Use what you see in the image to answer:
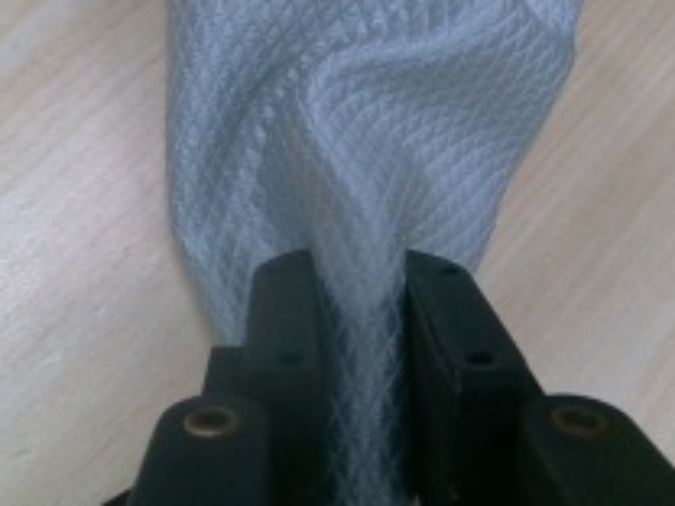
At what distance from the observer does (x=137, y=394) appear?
0.11 meters

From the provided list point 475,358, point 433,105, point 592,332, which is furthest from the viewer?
point 592,332

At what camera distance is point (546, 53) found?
0.10 m

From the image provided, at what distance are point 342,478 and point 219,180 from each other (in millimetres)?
42

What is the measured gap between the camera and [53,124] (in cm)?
11.5

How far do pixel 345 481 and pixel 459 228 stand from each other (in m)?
0.04

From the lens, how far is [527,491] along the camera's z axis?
2.60 inches

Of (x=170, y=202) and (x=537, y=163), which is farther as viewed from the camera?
(x=537, y=163)

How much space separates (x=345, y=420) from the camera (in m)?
0.09

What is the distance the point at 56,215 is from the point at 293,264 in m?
0.04

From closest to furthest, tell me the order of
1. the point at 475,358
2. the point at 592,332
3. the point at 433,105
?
the point at 475,358 → the point at 433,105 → the point at 592,332

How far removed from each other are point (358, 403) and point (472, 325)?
1.8 centimetres

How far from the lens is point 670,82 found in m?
0.16

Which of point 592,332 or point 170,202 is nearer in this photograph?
point 170,202

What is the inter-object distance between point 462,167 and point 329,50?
2.6 cm

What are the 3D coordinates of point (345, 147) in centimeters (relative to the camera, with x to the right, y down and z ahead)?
(0.1, -1.3, 8.8)

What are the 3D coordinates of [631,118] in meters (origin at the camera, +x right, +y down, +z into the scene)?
(0.060, -0.028, 0.150)

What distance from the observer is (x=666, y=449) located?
0.449ft

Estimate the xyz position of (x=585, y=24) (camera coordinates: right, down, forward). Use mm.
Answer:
(52, -48, 152)

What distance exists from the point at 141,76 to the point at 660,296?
0.11 metres

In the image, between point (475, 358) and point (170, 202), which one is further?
point (170, 202)

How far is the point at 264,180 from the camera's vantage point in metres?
0.09

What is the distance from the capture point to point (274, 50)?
0.09 m
